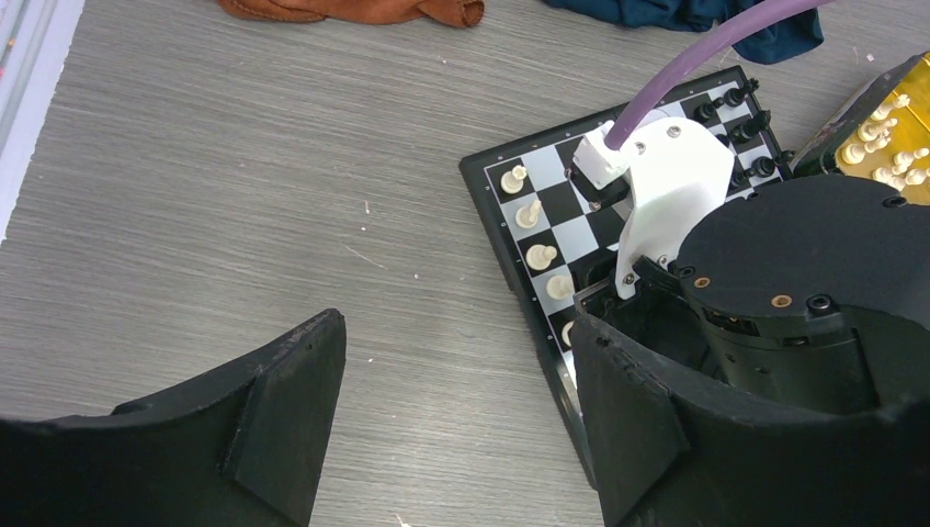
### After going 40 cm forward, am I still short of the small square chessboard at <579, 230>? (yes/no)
No

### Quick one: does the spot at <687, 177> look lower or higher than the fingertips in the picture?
Higher

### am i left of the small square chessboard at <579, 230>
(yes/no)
Yes

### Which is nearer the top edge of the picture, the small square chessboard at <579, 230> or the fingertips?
The small square chessboard at <579, 230>

